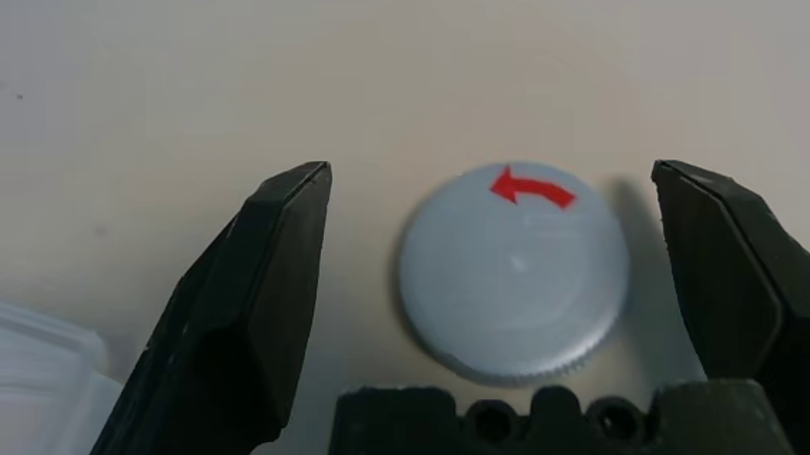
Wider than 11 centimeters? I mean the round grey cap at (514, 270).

no

